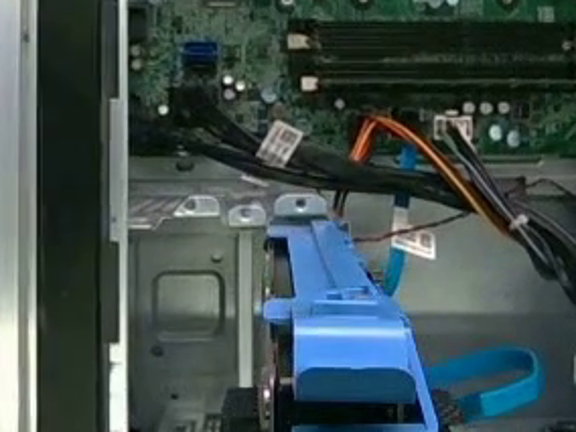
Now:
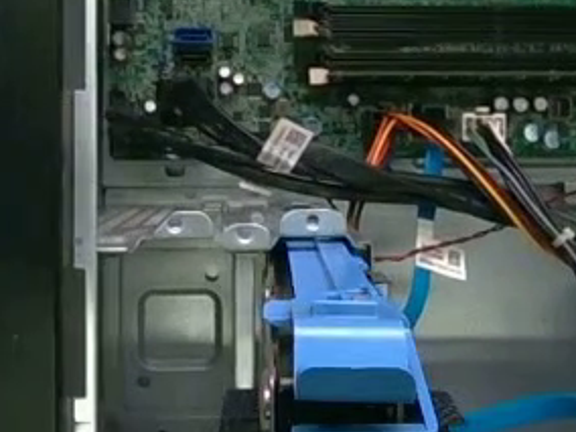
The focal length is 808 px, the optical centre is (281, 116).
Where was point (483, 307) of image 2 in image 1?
[450, 283]
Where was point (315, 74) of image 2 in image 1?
[306, 81]
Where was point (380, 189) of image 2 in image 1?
[362, 181]
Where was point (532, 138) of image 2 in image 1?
[496, 138]
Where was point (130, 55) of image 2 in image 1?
[145, 65]
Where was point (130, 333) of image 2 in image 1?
[145, 308]
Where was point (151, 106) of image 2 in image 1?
[163, 109]
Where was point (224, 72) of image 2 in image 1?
[227, 79]
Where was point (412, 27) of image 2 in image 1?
[391, 40]
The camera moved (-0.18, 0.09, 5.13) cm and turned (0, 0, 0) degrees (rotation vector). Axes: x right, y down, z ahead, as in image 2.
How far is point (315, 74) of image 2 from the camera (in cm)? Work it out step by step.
Match in image 1: (306, 81)
Lens distortion: small
Without the rotation = (306, 81) rotated by (0, 0, 0) degrees = (306, 81)
Parallax in x = 306 - 315 = -9 px, too small to triangulate
Depth by eye ≈ 33.4 cm
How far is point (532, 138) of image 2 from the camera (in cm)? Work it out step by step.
Match in image 1: (496, 138)
Lens distortion: small
Without the rotation = (496, 138) rotated by (0, 0, 0) degrees = (496, 138)
Parallax in x = 496 - 532 = -36 px
Pixels from centre = 496 - 281 = 215 px
Depth = (focal length * move right - pixels from centre * move ahead) / parallax = (808 * (-0.18) - 215 * 5.13) / (-36) = (-145.44 - 1102.95) / (-36) = -1248.39 / (-36) = 34.7 cm
